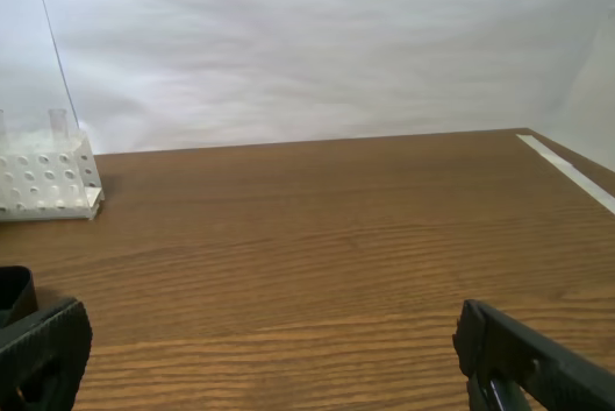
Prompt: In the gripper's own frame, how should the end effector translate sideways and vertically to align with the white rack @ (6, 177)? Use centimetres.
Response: Go 30.1cm left and 9.9cm down.

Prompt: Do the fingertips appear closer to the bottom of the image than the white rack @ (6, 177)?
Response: Yes.

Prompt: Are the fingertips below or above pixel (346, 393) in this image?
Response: The fingertips appear above pixel (346, 393) in the image.

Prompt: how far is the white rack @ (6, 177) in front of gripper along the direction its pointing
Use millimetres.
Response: Around 306mm forward.

